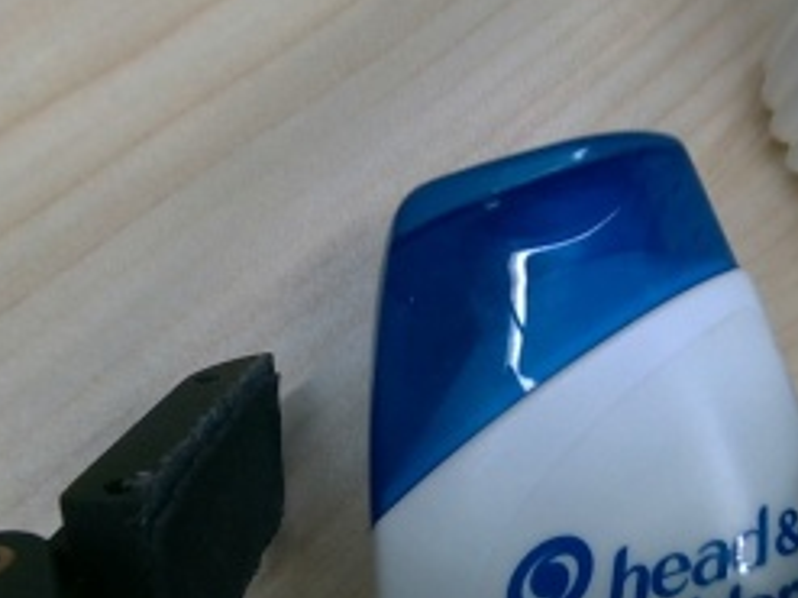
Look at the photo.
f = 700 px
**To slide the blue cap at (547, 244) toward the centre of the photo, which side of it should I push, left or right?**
Right.

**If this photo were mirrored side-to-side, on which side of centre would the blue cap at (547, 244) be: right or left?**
Left.

